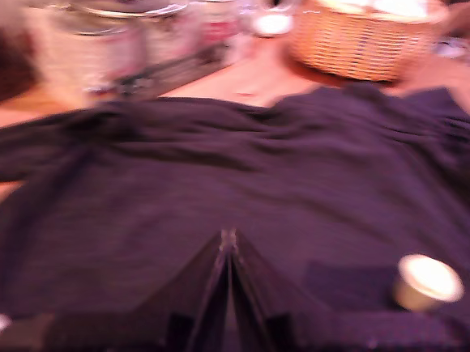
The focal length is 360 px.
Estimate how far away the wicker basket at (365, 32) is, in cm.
56.0
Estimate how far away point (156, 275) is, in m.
0.325
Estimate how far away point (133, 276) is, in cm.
32.4
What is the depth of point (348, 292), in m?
0.325
